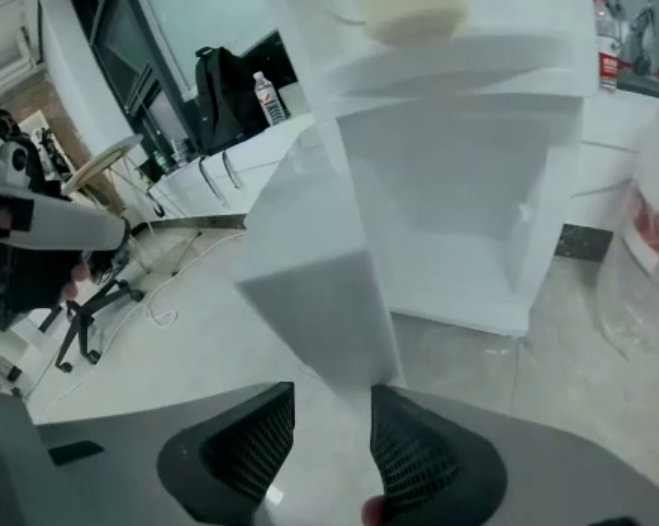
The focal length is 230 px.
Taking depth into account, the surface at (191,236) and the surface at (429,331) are 1454mm apart.
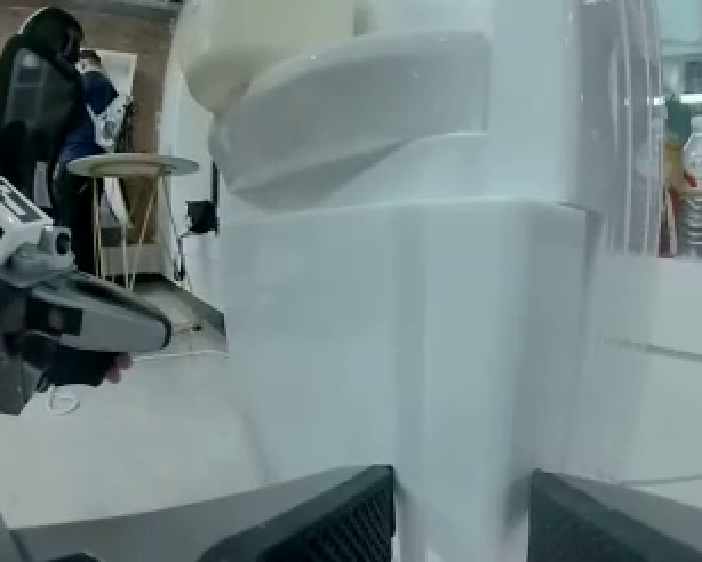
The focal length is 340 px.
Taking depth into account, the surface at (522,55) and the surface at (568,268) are 67mm apart.
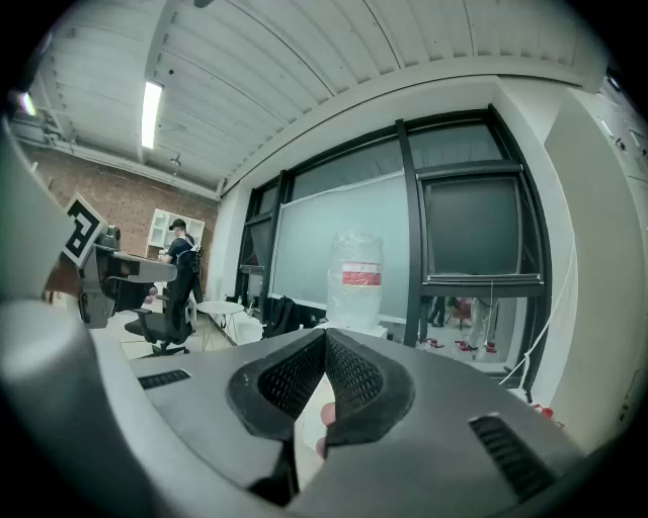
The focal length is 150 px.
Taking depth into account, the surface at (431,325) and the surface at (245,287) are 2575mm apart.
